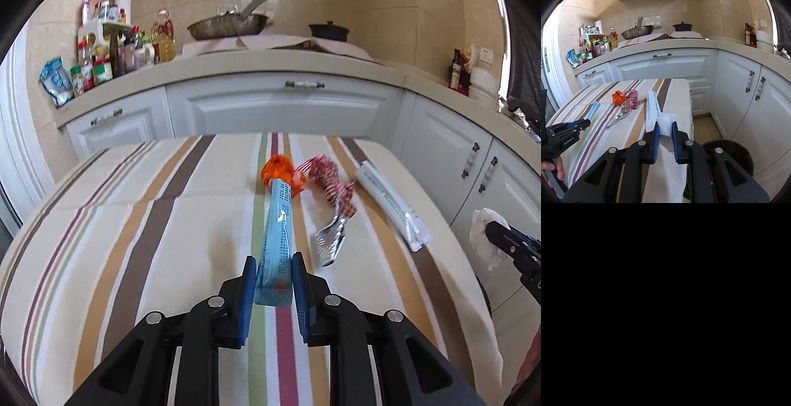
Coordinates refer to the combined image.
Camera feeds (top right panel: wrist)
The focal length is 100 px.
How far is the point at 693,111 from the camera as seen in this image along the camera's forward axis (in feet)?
3.000

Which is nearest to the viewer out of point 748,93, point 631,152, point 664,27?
point 631,152

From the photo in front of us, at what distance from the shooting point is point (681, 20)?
2.766 ft

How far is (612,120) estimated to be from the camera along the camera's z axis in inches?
8.35

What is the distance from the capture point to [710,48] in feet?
1.856

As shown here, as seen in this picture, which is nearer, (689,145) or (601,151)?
(689,145)

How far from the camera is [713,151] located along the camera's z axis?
0.215 feet

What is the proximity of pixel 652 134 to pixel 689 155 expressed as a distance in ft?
0.143

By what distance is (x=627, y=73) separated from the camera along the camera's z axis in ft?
2.104

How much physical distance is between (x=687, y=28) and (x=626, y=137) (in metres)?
0.935

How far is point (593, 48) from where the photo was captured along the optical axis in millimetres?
549

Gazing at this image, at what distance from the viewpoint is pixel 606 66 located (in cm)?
57.8

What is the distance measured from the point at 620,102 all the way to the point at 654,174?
0.233 meters

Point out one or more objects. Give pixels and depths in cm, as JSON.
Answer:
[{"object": "crumpled white tissue", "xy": [665, 125], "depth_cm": 12.0}, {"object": "dark round bin", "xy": [733, 154], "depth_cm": 29.4}]

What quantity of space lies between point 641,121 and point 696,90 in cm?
64.4

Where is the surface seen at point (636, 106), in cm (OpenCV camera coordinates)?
(-8.5, 1.6, 26.7)

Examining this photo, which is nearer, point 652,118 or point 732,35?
point 652,118

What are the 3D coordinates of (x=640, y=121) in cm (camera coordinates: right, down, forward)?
(-6.4, 5.1, 22.7)
